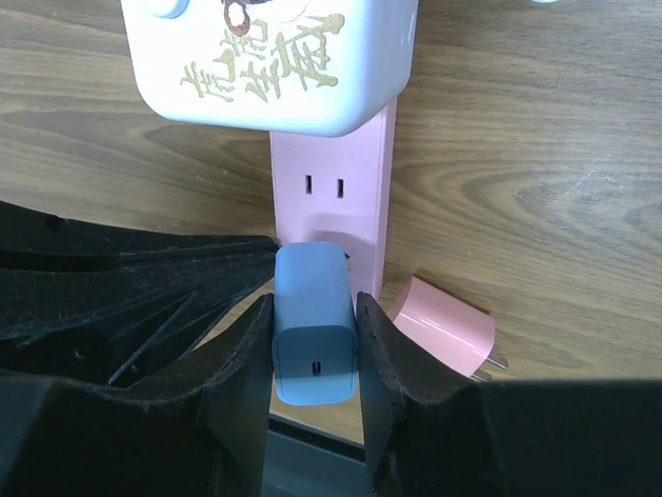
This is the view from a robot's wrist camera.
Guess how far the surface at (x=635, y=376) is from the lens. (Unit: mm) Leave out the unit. 186
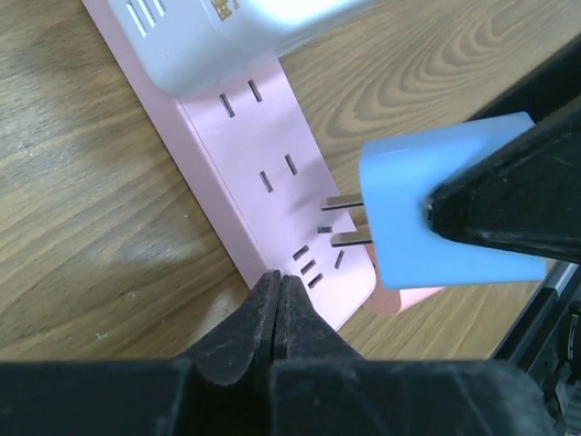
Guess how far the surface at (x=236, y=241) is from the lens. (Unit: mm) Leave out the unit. 154
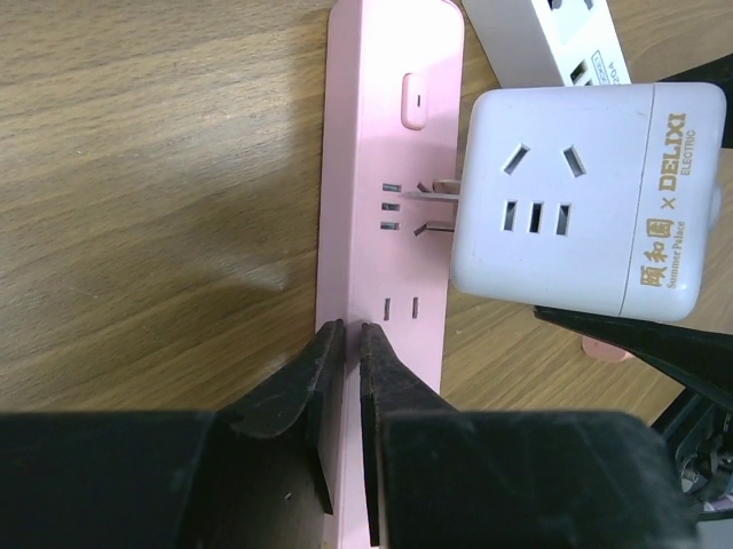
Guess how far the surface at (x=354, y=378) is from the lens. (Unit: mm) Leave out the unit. 151
